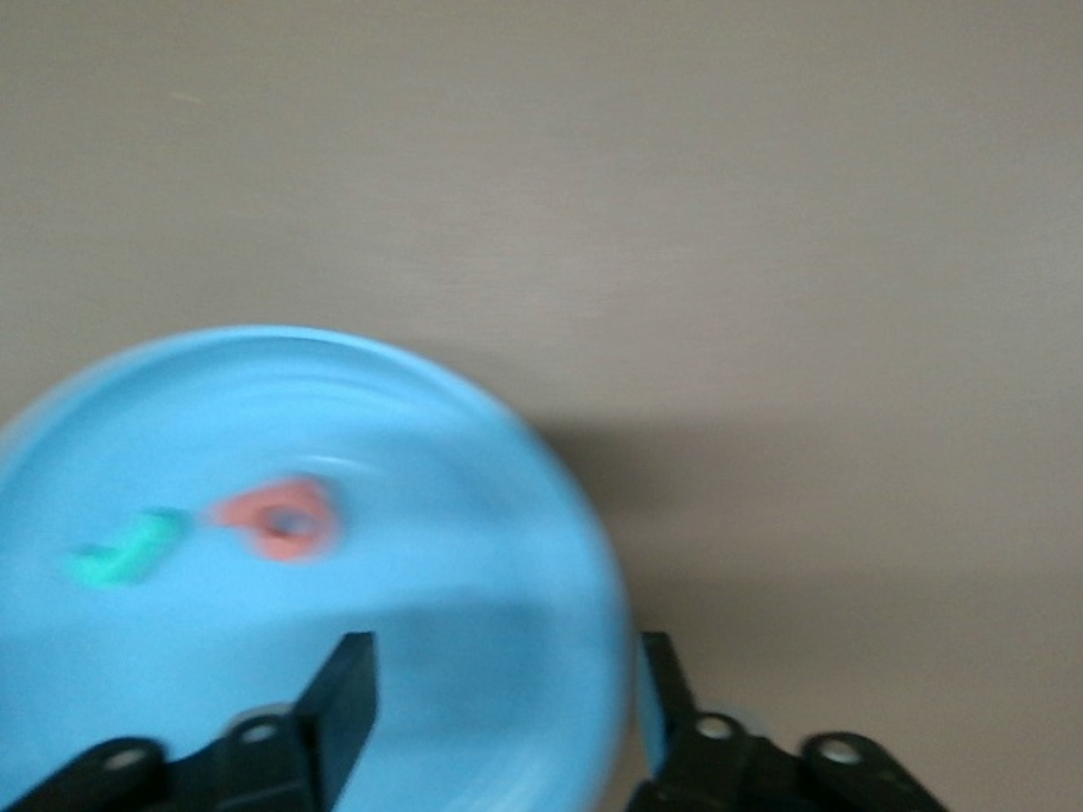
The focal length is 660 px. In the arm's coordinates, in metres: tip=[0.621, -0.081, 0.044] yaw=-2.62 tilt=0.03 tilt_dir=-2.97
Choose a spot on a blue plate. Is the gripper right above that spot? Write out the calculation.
Blue plate: at (471, 559)
Spot straight below the gripper: (510, 600)
Offset right in the image ≈ -0.012 m
Offset up in the image ≈ 0.014 m
Image right, in the arm's axes = (cos(yaw), sin(yaw)) = (cos(-2.62), sin(-2.62)) = (-0.867, -0.498)
Image up, in the arm's axes = (-sin(yaw), cos(yaw)) = (0.498, -0.867)
Move = offset right × image right + offset up × image up = -0.012 × (-0.867, -0.498) + 0.014 × (0.498, -0.867) = (0.017, -0.006) m
Goal = tip + move = (0.621, -0.081) + (0.017, -0.006) = (0.638, -0.087) m
Length of the move = √(0.017² + (-0.006)²) = 0.018 m
Lined up (within 0.02 m)? 0.018 < 0.02, so yes
